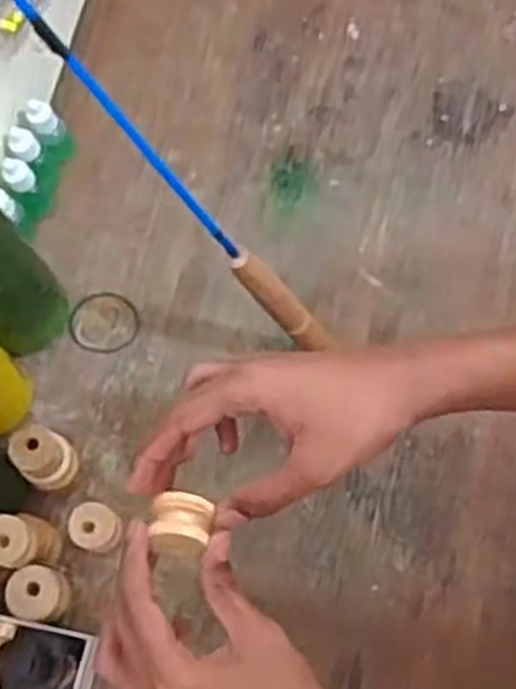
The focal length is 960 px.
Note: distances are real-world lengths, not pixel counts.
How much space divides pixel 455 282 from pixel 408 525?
0.179 m

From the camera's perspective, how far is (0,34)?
2.210 feet

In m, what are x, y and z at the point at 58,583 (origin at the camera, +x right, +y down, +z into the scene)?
(-0.125, 0.152, 0.606)

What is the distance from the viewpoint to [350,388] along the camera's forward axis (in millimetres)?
454

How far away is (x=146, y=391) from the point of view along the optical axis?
2.228 feet

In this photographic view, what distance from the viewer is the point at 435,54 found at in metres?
0.744

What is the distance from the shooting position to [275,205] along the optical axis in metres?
0.716

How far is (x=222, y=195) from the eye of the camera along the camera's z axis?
719 mm

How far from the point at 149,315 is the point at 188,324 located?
0.093 feet

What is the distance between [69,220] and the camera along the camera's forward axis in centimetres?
73.0

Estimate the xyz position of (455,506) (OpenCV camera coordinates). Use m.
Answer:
(0.134, 0.110, 0.632)

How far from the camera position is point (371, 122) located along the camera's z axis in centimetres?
73.4

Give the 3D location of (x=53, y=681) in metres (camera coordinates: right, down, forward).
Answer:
(-0.124, 0.205, 0.576)

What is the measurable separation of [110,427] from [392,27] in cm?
36.9

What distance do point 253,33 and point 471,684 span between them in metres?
0.503

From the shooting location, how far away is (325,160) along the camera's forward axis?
0.726 metres
